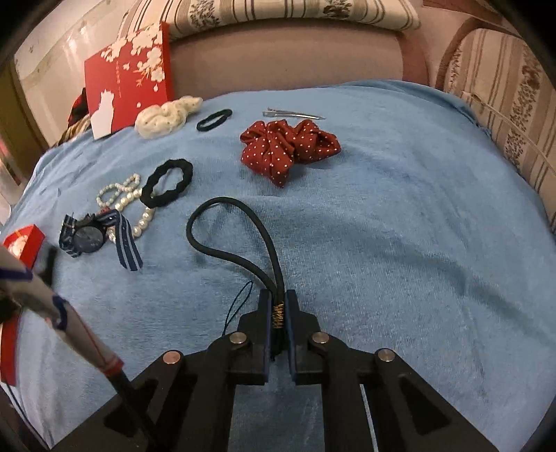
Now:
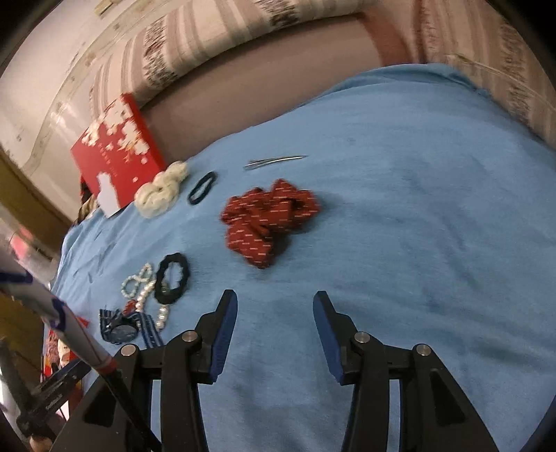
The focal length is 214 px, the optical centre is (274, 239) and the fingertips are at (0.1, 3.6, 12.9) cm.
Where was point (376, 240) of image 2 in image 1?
[387, 186]
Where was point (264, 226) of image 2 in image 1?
[292, 144]
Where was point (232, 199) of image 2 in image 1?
[256, 123]
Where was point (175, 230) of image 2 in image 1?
[180, 144]
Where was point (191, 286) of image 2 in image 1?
[189, 193]
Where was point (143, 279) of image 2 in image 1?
[127, 188]
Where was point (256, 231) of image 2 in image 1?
[284, 147]
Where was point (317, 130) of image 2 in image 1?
[336, 105]
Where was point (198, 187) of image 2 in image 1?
[209, 119]
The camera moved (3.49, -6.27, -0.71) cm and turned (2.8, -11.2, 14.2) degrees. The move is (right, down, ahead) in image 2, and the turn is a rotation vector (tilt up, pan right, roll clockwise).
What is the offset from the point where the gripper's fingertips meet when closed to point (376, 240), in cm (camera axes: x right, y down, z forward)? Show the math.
Match in image 1: (387, 186)
Lens distortion: too large to triangulate
Depth by eye ≈ 14.6 cm
Right of the camera ≈ 7.5 cm
Down from the camera ≈ 0.0 cm
Offset = (right, down, depth) − fingertips = (7.5, 0.0, 14.6) − (0.1, 3.6, 12.9) = (7.4, -3.6, 1.7) cm
Between the fingers? no
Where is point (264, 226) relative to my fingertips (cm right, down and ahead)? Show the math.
Match in image 1: (292, 144)
Lens distortion: too large to triangulate
Depth by eye ≈ 16.9 cm
Right of the camera = (x − centre x) × depth ÷ focal length = (264 − 274) × 16.9 ÷ 214 = -0.8 cm
Down from the camera = (y − centre y) × depth ÷ focal length = (226 − 239) × 16.9 ÷ 214 = -1.0 cm
Offset = (right, down, depth) − fingertips = (-0.8, -1.0, 16.9) − (0.1, 3.6, 12.9) = (-0.9, -4.6, 4.0) cm
Between the fingers? no
